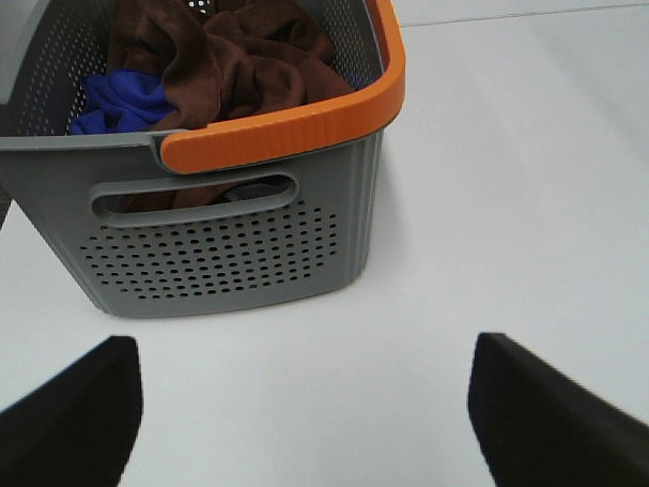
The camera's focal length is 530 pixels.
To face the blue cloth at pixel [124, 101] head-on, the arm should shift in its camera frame up.
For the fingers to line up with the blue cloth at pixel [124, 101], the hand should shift 0.153 m to the left.
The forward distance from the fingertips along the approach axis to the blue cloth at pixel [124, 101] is 0.377 m.
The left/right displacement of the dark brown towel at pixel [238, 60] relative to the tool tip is 0.049 m to the left.
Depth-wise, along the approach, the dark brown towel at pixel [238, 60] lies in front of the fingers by 0.353 m.
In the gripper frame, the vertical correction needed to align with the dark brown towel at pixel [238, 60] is 0.051 m up.
